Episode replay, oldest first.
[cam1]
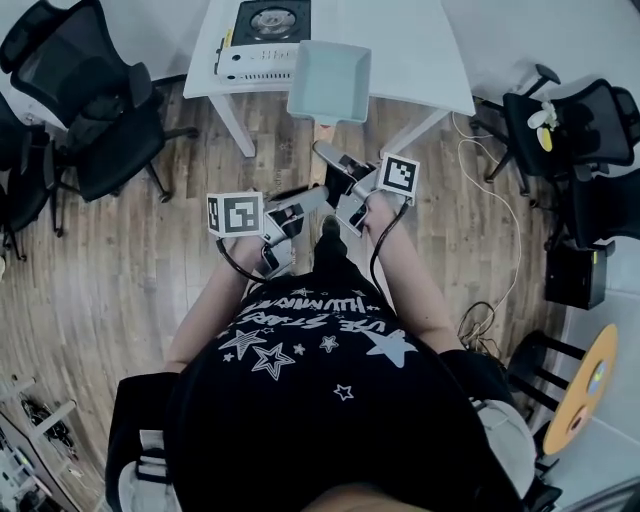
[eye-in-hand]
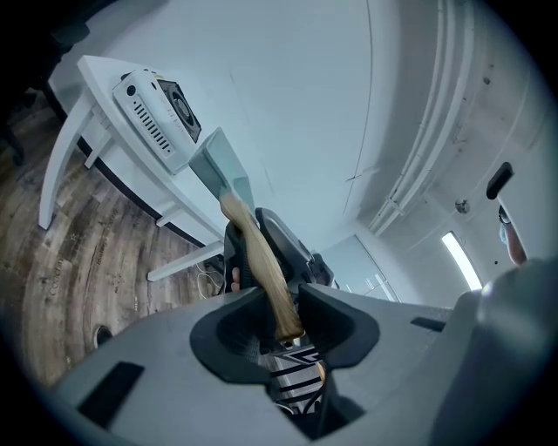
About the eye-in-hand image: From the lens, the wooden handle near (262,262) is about 0.1 m away.
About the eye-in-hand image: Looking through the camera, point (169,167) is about 0.3 m away.
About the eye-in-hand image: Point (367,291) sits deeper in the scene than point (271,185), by 0.8 m.
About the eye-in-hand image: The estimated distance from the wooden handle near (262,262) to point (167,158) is 0.4 m.
